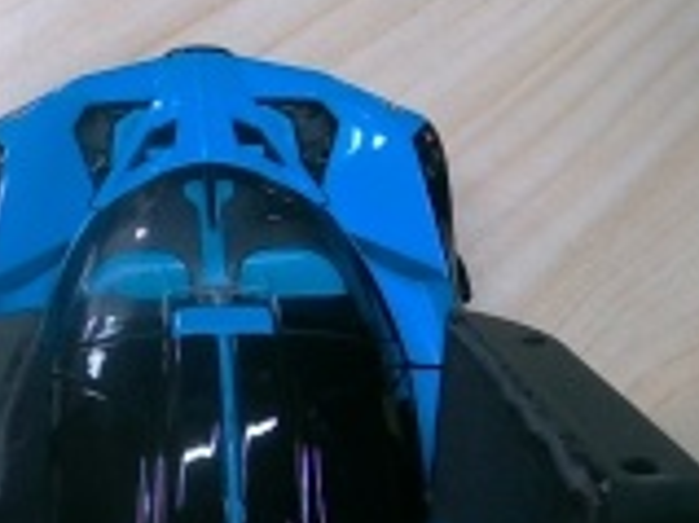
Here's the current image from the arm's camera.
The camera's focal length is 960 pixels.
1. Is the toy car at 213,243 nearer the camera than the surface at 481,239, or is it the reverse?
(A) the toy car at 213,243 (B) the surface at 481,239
(A) the toy car at 213,243
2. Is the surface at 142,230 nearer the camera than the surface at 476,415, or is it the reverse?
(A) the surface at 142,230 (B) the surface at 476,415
(B) the surface at 476,415
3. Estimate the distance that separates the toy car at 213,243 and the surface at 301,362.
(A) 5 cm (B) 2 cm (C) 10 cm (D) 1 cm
(B) 2 cm
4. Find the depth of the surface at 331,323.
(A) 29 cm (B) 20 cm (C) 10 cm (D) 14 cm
(C) 10 cm
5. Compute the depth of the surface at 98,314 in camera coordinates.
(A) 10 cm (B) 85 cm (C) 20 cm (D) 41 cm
(A) 10 cm
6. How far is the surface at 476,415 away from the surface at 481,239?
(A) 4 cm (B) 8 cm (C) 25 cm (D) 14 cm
(B) 8 cm
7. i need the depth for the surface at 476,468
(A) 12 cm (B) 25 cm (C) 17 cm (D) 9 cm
(D) 9 cm
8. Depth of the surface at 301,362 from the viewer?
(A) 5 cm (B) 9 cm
(B) 9 cm
